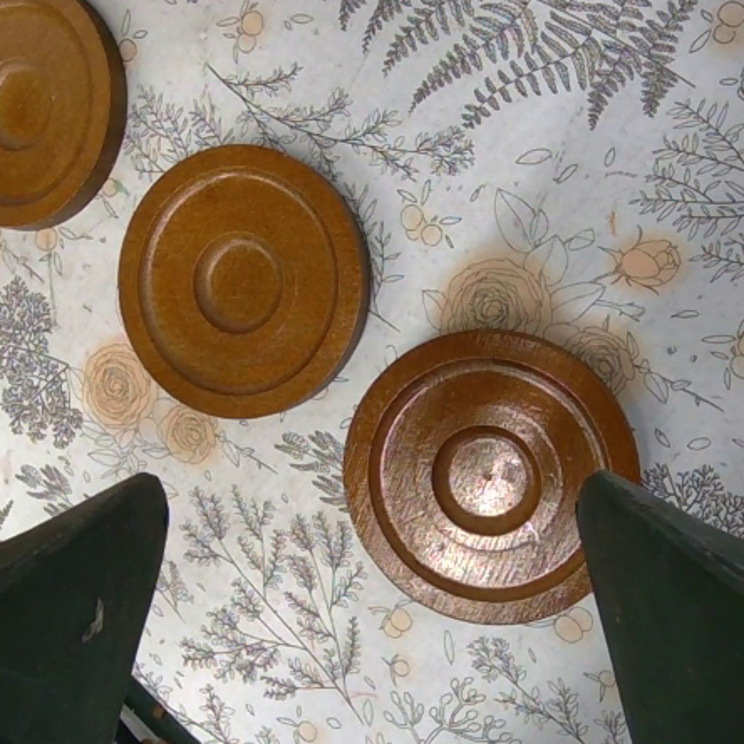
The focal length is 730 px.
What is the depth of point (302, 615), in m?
0.307
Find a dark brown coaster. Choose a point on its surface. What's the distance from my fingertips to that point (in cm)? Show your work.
Where the fingertips would meet: pixel (371, 488), depth: about 14.9 cm
Dark brown coaster: pixel (490, 424), depth: about 26.6 cm
Ahead = object depth - fingertip depth = 26.6 - 14.9 = 11.7 cm
Right of the fingertips: about 4.3 cm
Down from the fingertips: about -0.9 cm
Total distance = sqrt(ahead^2 + right^2 + down^2) = sqrt(11.7^2 + 4.3^2 + (-0.9)^2) = 12.5 cm
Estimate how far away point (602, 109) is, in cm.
25.2
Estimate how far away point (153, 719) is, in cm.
34.3
